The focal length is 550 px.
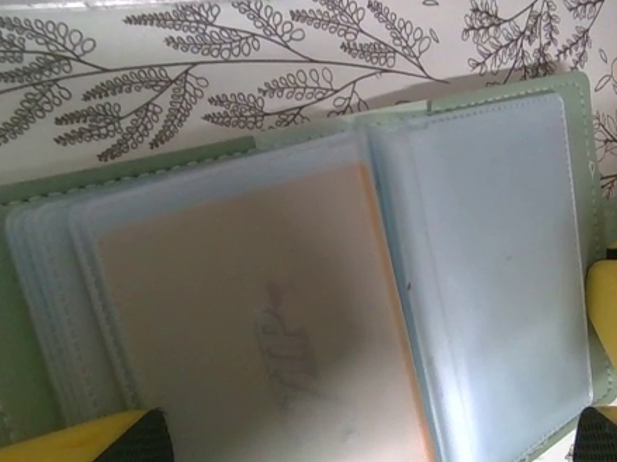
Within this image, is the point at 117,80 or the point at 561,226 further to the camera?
the point at 561,226

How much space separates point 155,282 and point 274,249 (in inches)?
0.89

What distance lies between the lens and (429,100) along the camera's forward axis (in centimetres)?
13.1

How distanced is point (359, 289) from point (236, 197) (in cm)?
3.3

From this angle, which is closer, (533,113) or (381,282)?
(381,282)

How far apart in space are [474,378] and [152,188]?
0.09 m

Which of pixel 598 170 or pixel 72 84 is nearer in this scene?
pixel 72 84

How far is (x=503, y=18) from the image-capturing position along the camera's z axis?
0.14 meters

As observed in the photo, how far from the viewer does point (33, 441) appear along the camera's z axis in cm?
8.1

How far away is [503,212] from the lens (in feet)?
0.45

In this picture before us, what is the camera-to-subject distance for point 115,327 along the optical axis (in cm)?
9.6

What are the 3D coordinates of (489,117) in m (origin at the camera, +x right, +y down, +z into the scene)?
(0.046, -0.029, 0.135)

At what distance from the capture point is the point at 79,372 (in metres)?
0.10

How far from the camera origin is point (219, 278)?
10.2cm

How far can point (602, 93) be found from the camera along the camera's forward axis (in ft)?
0.54

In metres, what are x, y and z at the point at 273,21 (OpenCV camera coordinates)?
(-0.007, -0.044, 0.117)

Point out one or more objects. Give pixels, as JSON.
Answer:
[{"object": "clear sleeves", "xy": [496, 247]}]

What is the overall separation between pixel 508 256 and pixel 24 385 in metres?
0.11
